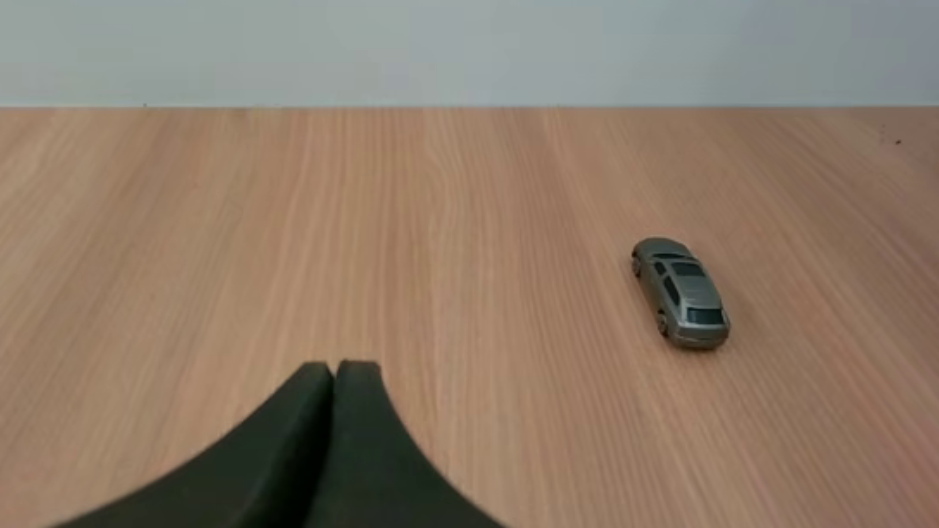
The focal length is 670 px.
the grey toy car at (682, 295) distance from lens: 29 centimetres
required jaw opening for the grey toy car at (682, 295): 3 centimetres
